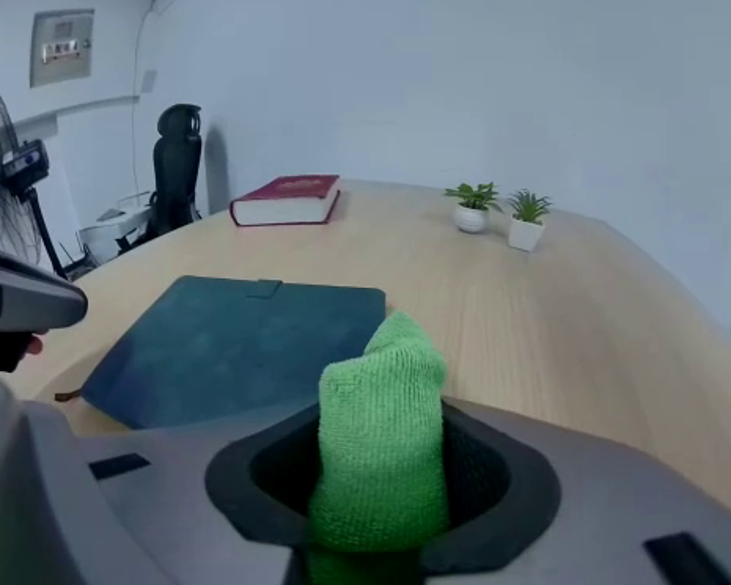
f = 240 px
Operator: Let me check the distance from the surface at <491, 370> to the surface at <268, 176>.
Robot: 1.338 metres
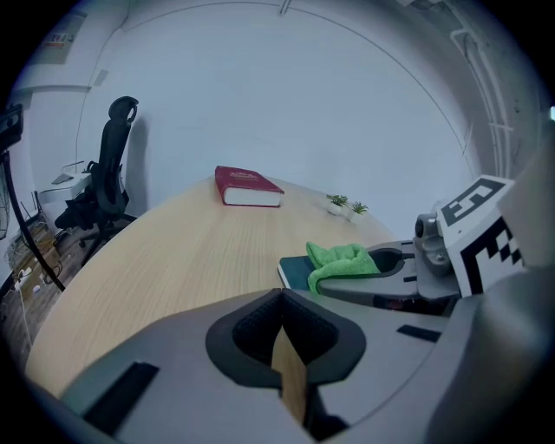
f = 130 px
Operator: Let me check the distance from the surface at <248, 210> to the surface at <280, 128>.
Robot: 0.739 metres
